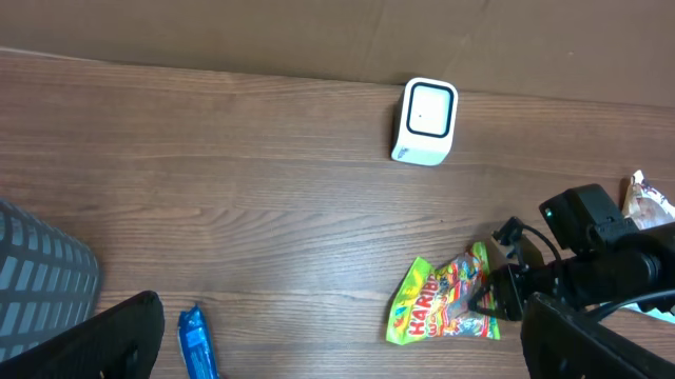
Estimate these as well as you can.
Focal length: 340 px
[request] Estimate the camera's range to the spot at pixel [140, 223]. Measure in mm. Answer in JSON.
[reply] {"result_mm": 504}
[request] how far between the spot at pixel [140, 223] and the spot at pixel [382, 237]
Measure in mm. Answer in JSON.
[reply] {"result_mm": 367}
[request] Which of these two is further from the camera: the spot at pixel [31, 258], the spot at pixel [224, 90]? Answer in JSON.
[reply] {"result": "spot at pixel [224, 90]"}
[request] Estimate, in the real 3D scene, the distance from the spot at pixel [65, 127] to the spot at pixel [31, 258]. Measure in mm. Answer in JSON.
[reply] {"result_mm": 311}
[request] Please report the distance between the lens and the spot at pixel [65, 127]. Measure in mm. Answer in JSON.
[reply] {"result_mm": 534}
[request] What is the distance between the camera and the spot at pixel [239, 255]? Measure in mm. Answer in JSON.
[reply] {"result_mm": 510}
[request] Quick one: depth of the spot at pixel [382, 237]? Measure in mm. Answer in JSON.
[reply] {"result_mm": 551}
